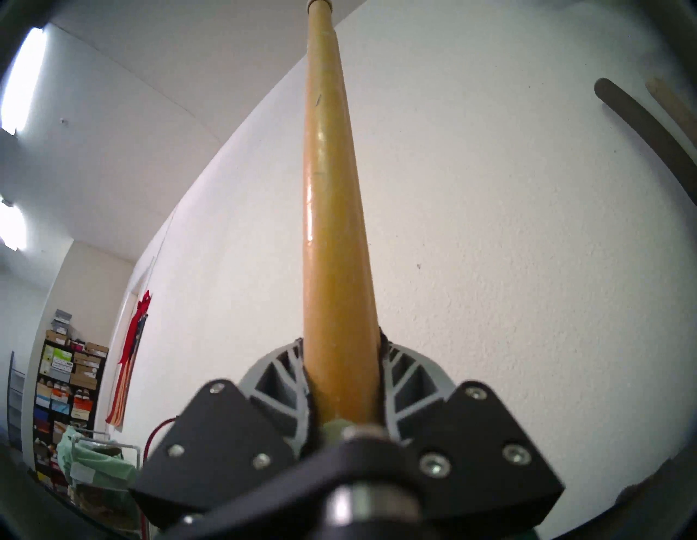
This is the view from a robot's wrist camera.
Input: Measured from the camera, is pixel column 278, row 203 farther than pixel column 553, row 417?
A. Yes B. No
Output: A
Input: Find which of pixel column 153, row 260 and pixel column 424, row 199 lies farther from the camera.
A. pixel column 153, row 260 B. pixel column 424, row 199
Output: A
Input: Answer this for the image: pixel column 500, row 148 closer to the camera than pixel column 183, row 225?
A. No B. Yes
Output: B
Input: Please tell me the depth of pixel column 215, row 256 as seen from the camera.
A. 234.8 centimeters B. 108.3 centimeters
Output: B
Input: What is the direct line distance between pixel column 215, row 256 and pixel column 278, row 203?
A. 42.8 centimeters B. 19.6 centimeters C. 204.8 centimeters D. 93.6 centimeters
Output: A
